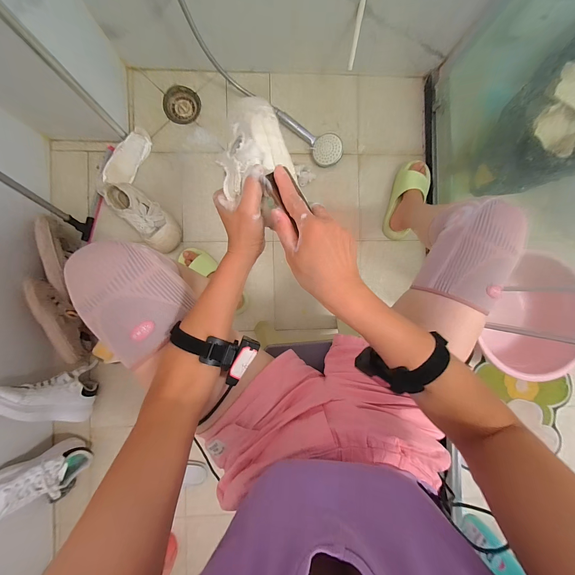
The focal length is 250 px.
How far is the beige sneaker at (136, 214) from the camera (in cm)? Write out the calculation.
Opposite edges: (104, 184), (177, 247)
Physical span parallel to the image plane: about 30.2 cm
Apparent span = sqrt((177 - 104)^2 + (247 - 184)^2) = 96 px
Distance = focal length * physical span / apparent span = 250 * 30.2 / 96 = 78.6 cm
